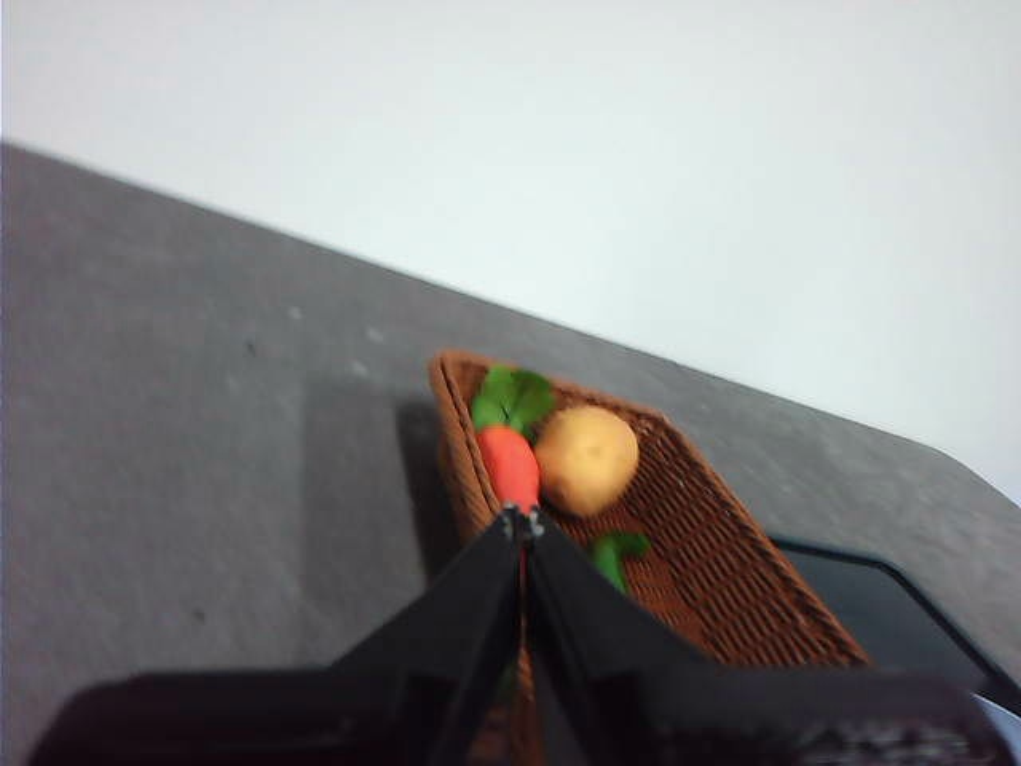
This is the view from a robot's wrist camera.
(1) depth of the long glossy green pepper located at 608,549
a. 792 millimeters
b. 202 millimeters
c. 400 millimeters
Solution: c
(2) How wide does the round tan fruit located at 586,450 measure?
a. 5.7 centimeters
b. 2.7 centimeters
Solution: a
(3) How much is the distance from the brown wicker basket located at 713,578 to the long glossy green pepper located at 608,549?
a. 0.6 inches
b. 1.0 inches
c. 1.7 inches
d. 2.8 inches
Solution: d
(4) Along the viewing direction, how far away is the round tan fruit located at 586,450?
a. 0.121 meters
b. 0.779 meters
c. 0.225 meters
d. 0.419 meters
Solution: d
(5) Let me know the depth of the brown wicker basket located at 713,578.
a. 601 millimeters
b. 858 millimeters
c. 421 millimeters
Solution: c
